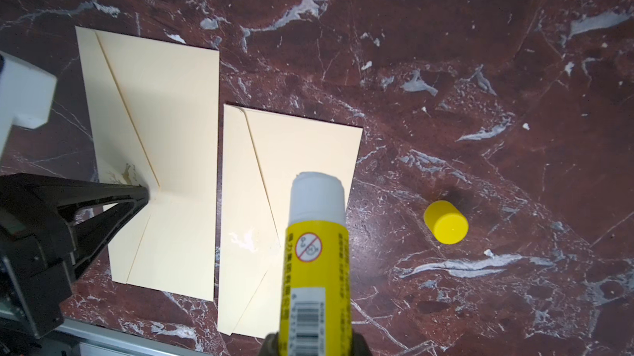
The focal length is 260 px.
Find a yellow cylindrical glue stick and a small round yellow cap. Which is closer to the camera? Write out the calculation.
Yellow cylindrical glue stick: at (315, 259), depth: about 8.7 cm
Small round yellow cap: at (446, 223), depth: about 19.8 cm
Comparison: 8.7 < 19.8
Answer: yellow cylindrical glue stick
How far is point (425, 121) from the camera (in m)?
0.20
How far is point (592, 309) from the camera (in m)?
0.24
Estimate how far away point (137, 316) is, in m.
0.29
